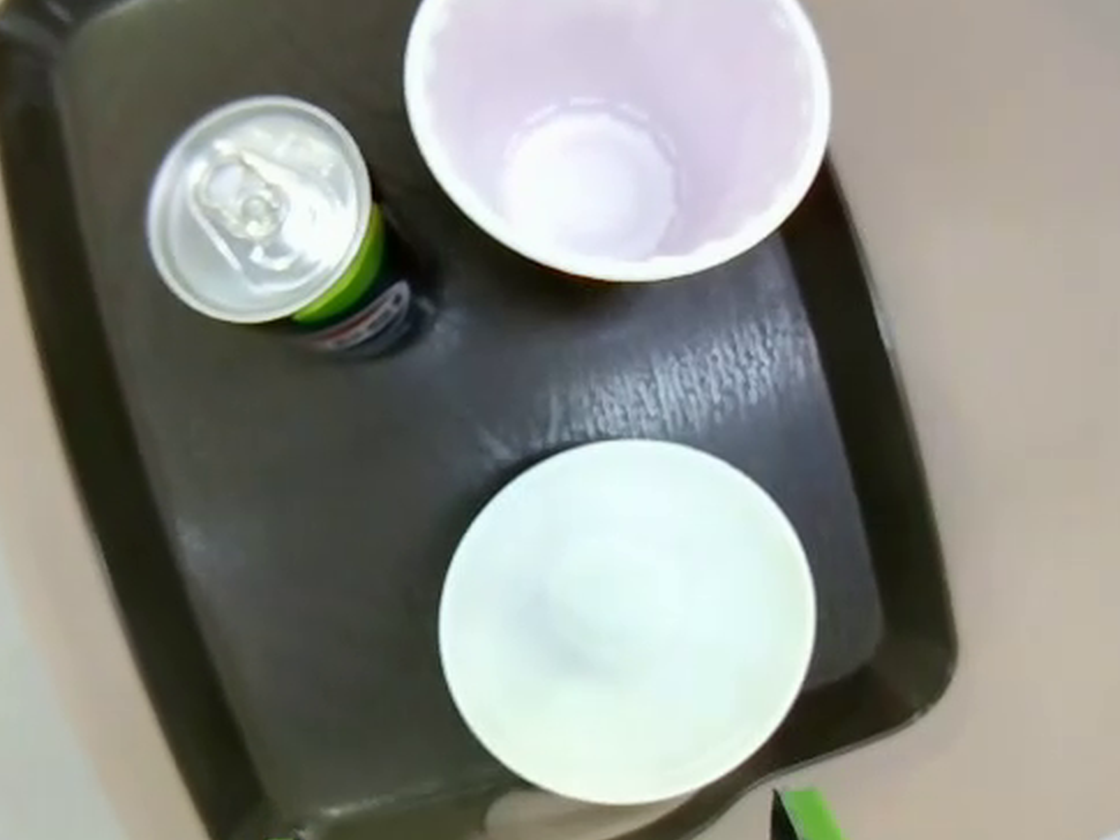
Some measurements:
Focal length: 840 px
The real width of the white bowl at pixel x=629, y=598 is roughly 0.116 m.
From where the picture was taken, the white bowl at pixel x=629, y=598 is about 0.248 m away.
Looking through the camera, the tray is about 0.294 m away.
